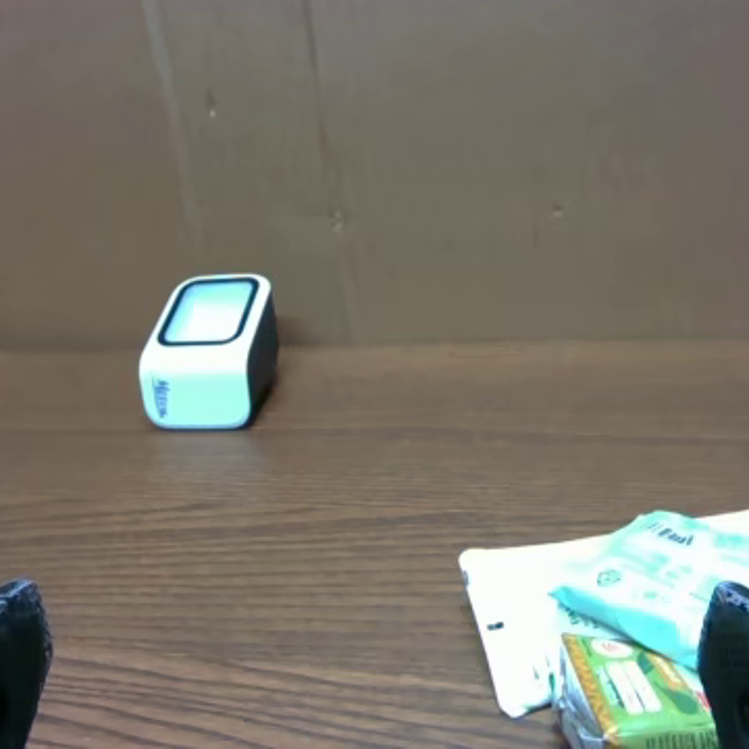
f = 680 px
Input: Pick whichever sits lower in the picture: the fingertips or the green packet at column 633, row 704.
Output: the green packet at column 633, row 704
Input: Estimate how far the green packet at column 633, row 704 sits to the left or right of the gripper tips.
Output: 8.7 centimeters right
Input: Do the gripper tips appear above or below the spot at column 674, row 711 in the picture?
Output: above
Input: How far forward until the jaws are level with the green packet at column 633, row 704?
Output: about 8.6 centimeters
